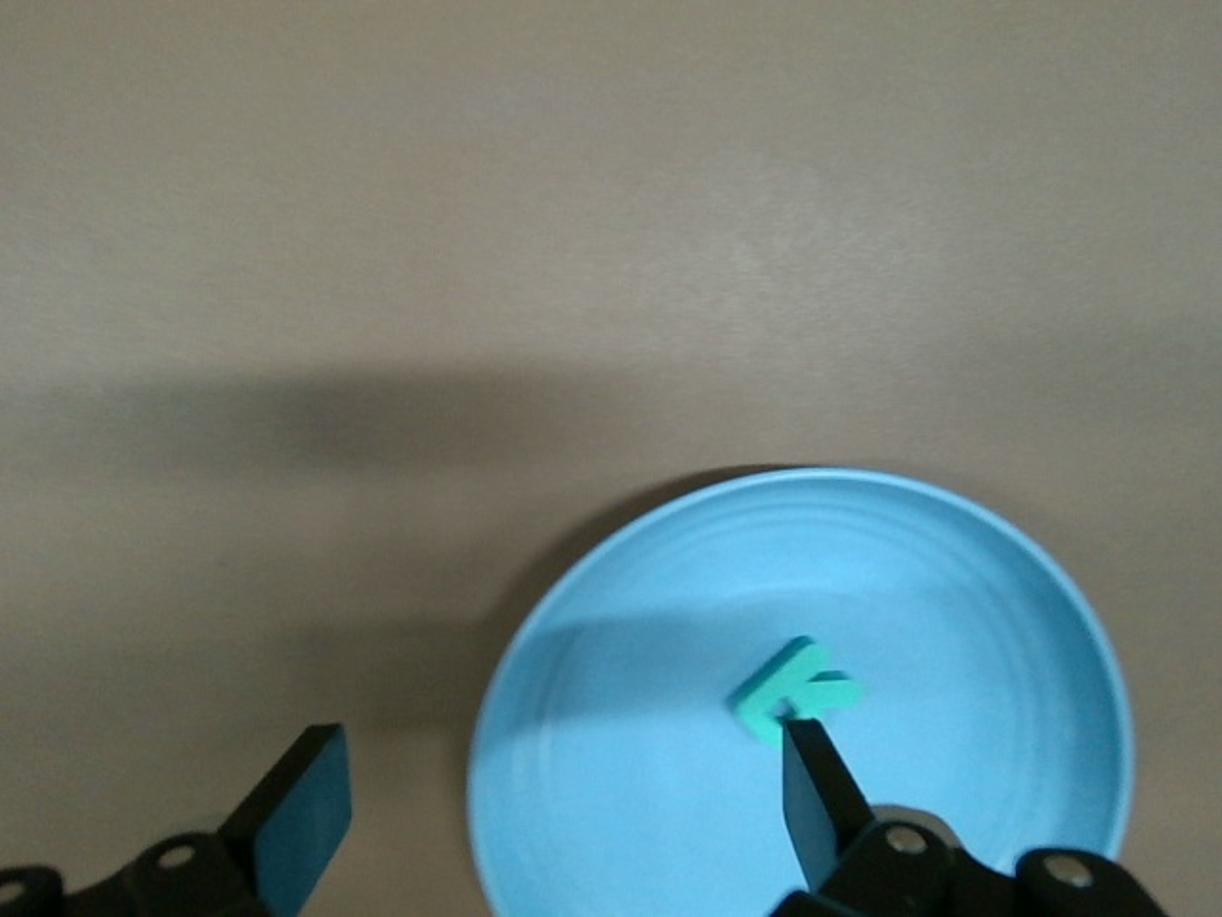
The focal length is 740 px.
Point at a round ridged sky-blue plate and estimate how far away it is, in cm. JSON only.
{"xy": [625, 793], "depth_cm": 23.6}
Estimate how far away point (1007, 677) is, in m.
0.232
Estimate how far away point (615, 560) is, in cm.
21.0
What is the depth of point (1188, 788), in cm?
24.8
